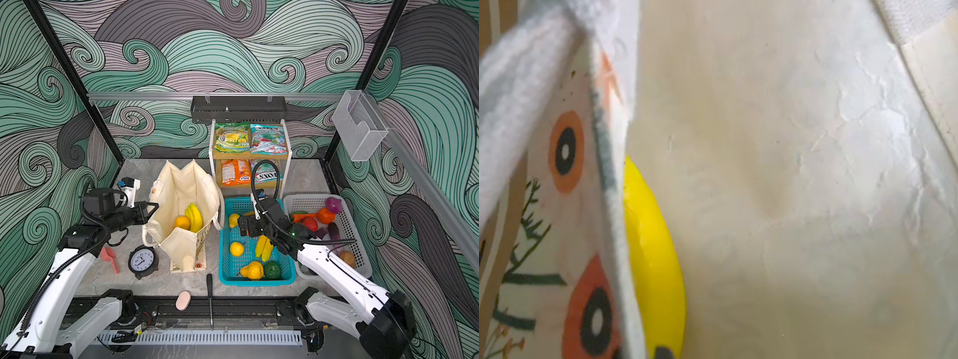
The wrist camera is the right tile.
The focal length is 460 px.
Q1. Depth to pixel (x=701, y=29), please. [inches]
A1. 10.3 in

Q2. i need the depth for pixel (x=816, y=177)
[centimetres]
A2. 27.7 cm

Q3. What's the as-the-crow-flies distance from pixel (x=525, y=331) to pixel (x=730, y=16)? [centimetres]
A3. 18.6 cm

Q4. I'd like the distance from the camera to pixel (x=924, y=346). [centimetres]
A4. 28.0 cm

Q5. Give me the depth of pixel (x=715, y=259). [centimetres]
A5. 32.8 cm

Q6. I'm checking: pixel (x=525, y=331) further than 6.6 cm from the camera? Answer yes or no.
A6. yes

